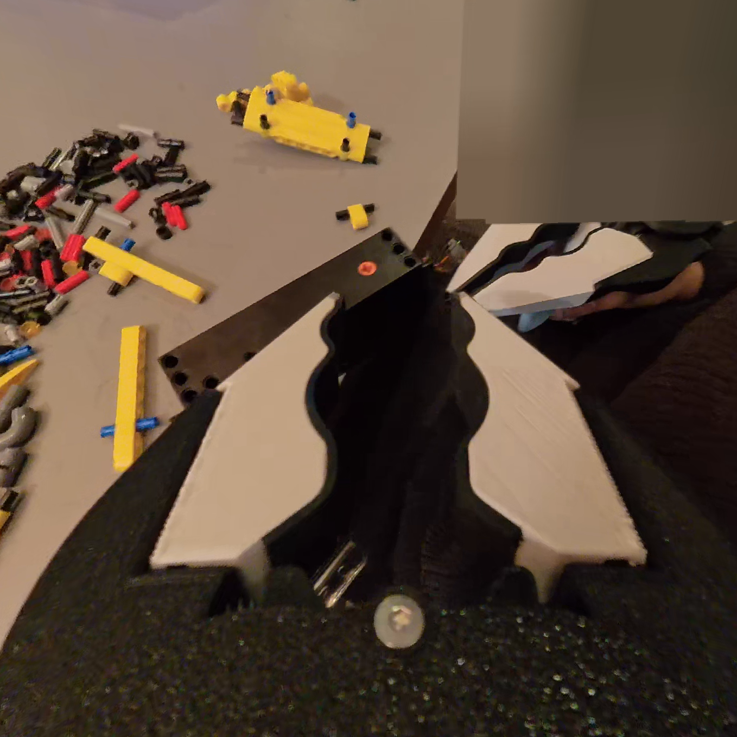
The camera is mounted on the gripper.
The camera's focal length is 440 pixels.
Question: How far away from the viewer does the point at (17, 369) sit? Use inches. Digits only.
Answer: 8.7

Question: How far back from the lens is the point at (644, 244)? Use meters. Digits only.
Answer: 0.202

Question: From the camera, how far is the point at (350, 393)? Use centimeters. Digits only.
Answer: 22.0

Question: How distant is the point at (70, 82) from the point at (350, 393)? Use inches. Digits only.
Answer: 11.6

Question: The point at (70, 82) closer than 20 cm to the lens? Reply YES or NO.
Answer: NO

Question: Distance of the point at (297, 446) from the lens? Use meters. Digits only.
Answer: 0.082

